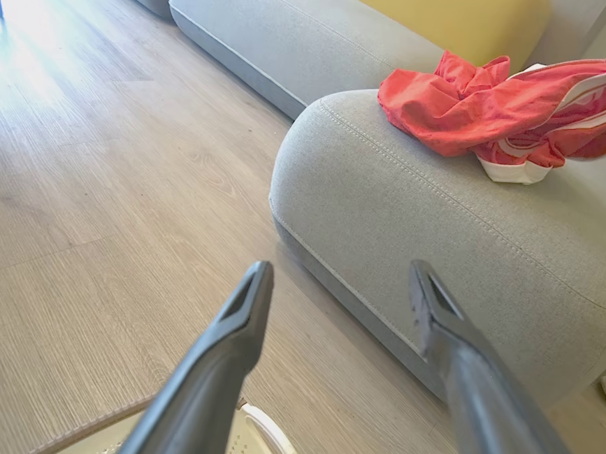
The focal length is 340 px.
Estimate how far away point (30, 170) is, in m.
0.660
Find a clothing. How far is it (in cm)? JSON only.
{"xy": [538, 116], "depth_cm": 40.1}
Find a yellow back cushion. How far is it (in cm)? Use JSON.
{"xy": [482, 22], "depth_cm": 121.1}
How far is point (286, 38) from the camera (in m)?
1.022
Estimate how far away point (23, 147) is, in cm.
69.7
